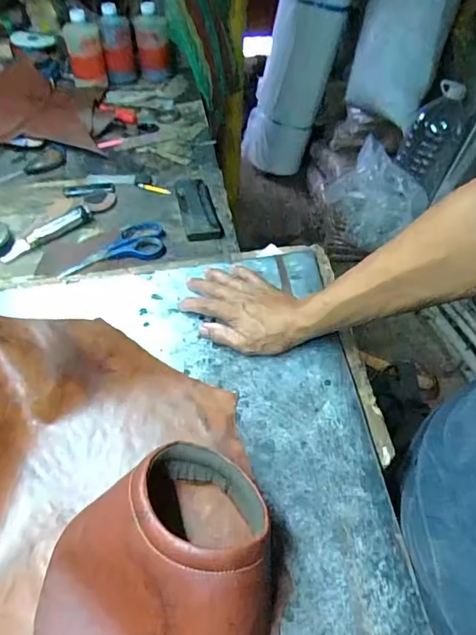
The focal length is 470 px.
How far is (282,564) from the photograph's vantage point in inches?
16.29

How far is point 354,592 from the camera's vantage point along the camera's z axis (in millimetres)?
400

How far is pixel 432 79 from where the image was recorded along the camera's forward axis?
185.3cm

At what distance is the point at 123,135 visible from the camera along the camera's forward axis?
948mm

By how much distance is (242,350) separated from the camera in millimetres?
536

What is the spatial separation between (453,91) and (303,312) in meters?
1.47

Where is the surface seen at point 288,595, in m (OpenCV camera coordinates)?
(0.043, 0.236, 0.400)

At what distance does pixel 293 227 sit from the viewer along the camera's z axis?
7.181 ft

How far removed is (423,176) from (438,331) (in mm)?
1333

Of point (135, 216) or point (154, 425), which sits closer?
point (154, 425)

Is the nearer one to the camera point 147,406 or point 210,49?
point 147,406

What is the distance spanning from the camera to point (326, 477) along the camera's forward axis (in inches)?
18.13

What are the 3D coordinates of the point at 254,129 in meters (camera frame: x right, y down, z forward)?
(0.084, -0.972, 2.420)

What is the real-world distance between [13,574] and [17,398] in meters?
0.16

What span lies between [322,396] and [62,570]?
0.29 metres

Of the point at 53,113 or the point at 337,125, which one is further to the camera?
the point at 337,125

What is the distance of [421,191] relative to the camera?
1.71 m

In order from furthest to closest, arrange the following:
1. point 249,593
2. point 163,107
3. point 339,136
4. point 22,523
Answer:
point 339,136 > point 163,107 > point 22,523 > point 249,593

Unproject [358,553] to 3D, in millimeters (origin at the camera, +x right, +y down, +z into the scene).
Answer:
(107, 210, 417)

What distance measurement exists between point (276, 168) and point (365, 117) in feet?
1.74

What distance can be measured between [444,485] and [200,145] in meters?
0.77

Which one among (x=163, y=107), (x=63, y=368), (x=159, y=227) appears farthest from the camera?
(x=163, y=107)

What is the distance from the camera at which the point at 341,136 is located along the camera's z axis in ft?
6.22
